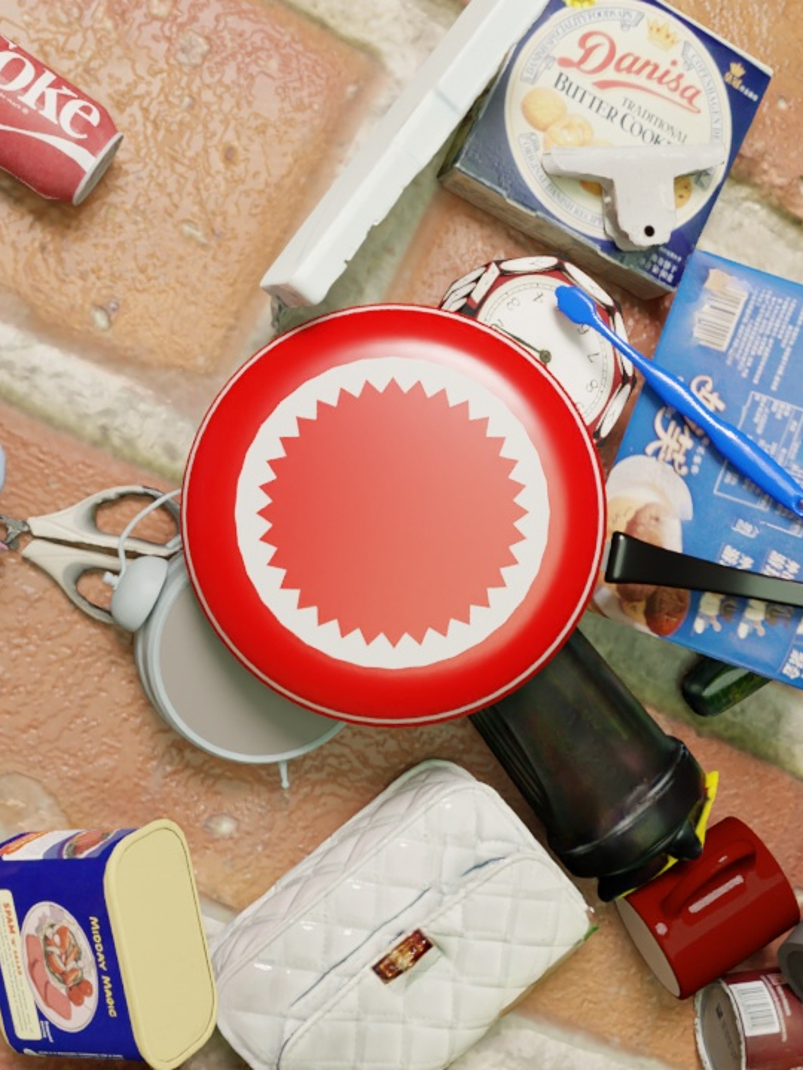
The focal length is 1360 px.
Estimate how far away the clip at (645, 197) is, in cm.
73.1
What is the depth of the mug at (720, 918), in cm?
78.0
